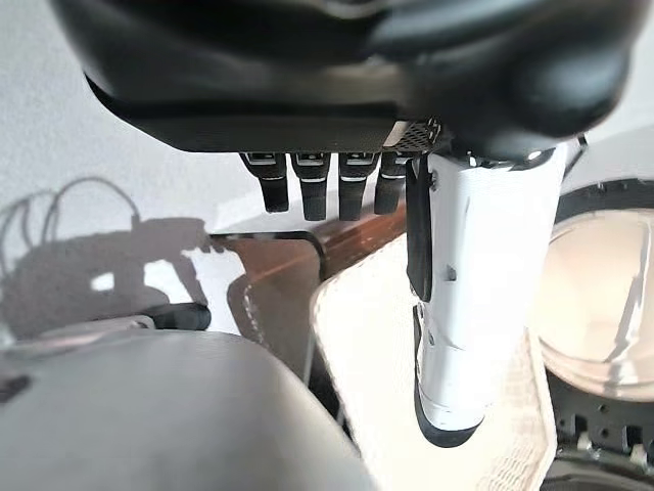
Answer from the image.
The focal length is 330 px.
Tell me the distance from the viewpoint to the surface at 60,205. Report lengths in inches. 17.7 inches
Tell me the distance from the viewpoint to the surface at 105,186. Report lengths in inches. 18.9 inches
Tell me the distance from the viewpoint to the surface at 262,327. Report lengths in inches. 23.8 inches
